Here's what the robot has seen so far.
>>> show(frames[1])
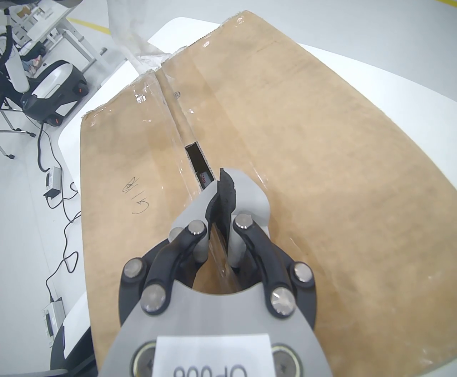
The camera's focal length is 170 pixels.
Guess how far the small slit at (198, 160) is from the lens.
143 millimetres.
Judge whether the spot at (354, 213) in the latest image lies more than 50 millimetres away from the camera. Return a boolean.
True
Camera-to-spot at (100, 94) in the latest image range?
539 millimetres.
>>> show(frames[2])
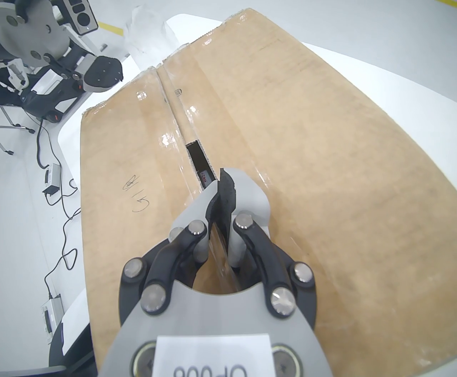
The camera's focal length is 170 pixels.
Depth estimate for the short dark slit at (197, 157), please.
142 millimetres.
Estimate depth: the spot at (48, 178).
1376 millimetres.
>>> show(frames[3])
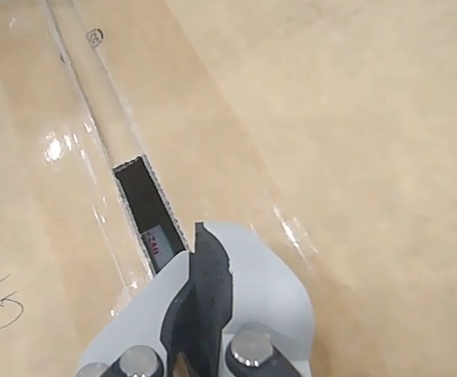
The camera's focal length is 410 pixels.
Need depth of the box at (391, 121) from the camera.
133 millimetres.
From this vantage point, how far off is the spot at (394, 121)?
133 millimetres.
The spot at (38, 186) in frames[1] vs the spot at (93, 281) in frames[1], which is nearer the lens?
The spot at (93, 281) in frames[1].
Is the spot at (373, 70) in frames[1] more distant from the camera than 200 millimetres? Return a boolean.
True
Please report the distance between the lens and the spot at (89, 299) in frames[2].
120 millimetres.
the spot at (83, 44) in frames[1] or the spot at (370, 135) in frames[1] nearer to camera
The spot at (370, 135) in frames[1].
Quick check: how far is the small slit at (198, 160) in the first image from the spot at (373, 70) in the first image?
369 millimetres.
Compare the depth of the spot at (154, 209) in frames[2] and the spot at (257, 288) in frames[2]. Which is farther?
The spot at (154, 209) in frames[2].
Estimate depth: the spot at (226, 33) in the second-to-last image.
169 millimetres.
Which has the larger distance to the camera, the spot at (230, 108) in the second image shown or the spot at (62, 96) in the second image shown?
The spot at (62, 96) in the second image shown.
